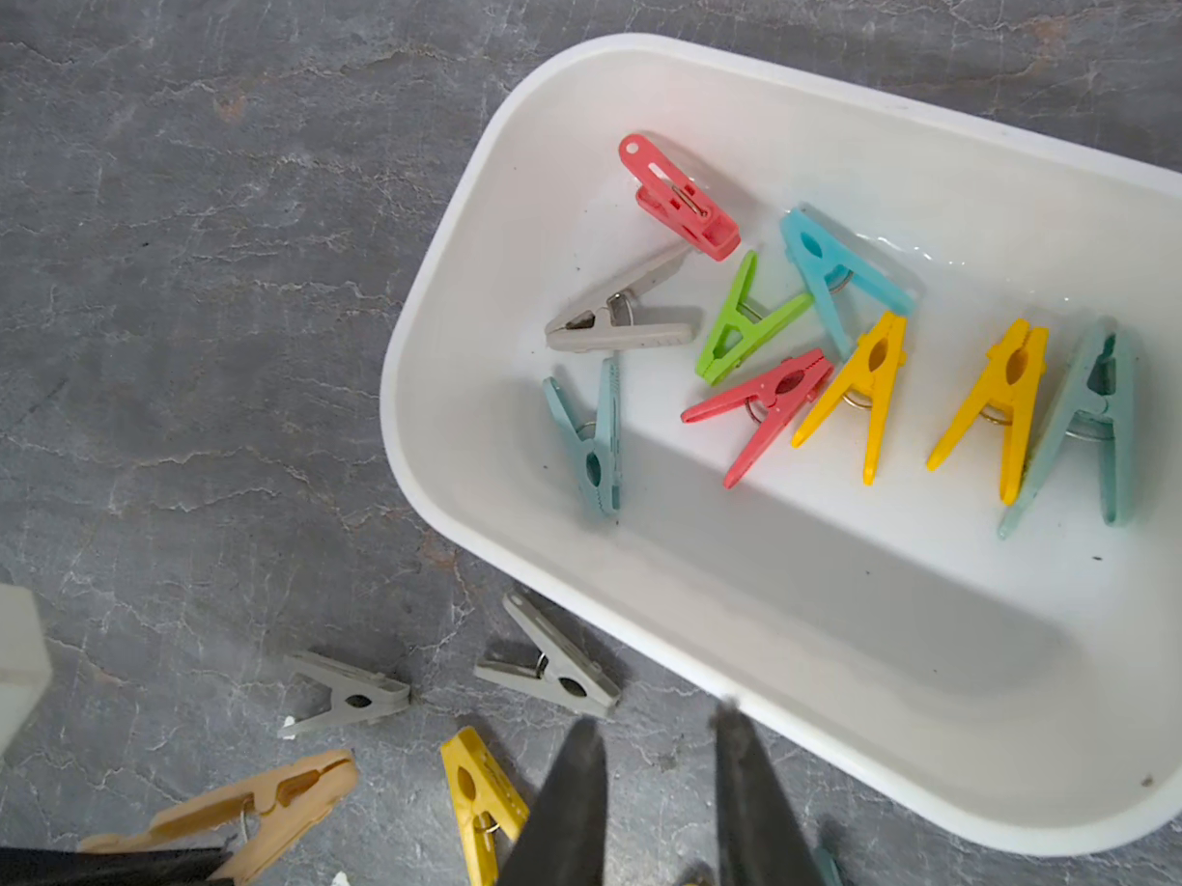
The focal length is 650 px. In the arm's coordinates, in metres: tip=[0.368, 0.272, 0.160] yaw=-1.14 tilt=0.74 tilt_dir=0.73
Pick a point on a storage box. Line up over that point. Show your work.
Storage box: pixel (911, 660)
Where the gripper would land: (729, 676)
Offset right in the image ≈ 0.051 m
Offset up in the image ≈ -0.001 m
Image right, in the arm's axes = (cos(yaw), sin(yaw)) = (cos(-1.14), sin(-1.14)) = (0.418, -0.909)
Image up, in the arm's axes = (-sin(yaw), cos(yaw)) = (0.909, 0.418)
Move = offset right * image right + offset up * image up = 0.051 * (0.418, -0.909) + (-0.001) * (0.909, 0.418) = (0.020, -0.047) m
New position = tip + move = (0.368, 0.272) + (0.020, -0.047) = (0.388, 0.225) m
Distance to move = sqrt(0.020^2 + (-0.047)^2) = 0.051 m
Lined up already (within 0.02 m)? 0.051 >= 0.02, so no
